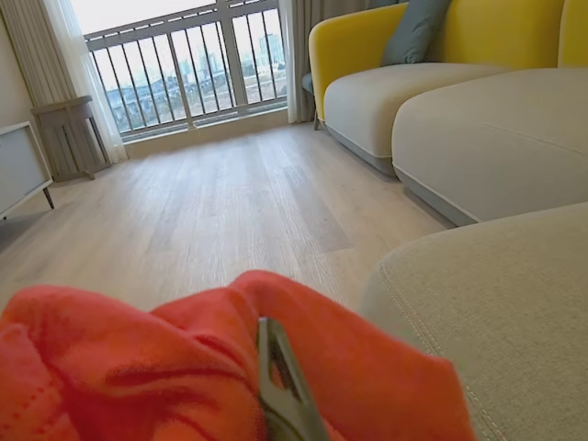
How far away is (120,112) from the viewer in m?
4.12

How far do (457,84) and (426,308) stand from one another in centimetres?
138.8

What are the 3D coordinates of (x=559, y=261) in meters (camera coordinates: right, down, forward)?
(0.246, 0.040, 0.449)

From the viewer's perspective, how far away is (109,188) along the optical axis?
2.92 m

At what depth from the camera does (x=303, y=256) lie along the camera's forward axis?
1443 mm

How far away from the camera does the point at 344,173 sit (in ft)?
7.41

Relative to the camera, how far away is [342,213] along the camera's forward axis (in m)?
1.75

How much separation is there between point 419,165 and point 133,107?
3.28m

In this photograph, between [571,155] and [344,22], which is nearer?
[571,155]

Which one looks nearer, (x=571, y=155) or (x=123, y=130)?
(x=571, y=155)

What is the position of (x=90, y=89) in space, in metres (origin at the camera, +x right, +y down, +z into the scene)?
(-1.663, -1.071, 3.669)

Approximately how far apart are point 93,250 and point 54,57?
7.722ft

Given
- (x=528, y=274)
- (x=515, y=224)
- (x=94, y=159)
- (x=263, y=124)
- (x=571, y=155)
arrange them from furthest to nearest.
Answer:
(x=263, y=124), (x=94, y=159), (x=571, y=155), (x=515, y=224), (x=528, y=274)

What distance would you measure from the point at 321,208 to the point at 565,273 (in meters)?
1.41

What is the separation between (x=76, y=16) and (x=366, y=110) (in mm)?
2998

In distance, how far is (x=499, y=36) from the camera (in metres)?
2.09

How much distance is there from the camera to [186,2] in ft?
13.36

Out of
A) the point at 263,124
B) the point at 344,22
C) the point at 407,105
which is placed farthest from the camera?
the point at 263,124

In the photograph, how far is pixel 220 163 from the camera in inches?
118.81

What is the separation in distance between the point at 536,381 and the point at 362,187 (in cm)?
168.4

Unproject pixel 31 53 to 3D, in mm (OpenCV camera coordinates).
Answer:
(-2032, -1298, 3437)

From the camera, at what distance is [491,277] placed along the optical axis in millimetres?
452

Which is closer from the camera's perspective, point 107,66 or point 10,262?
point 10,262
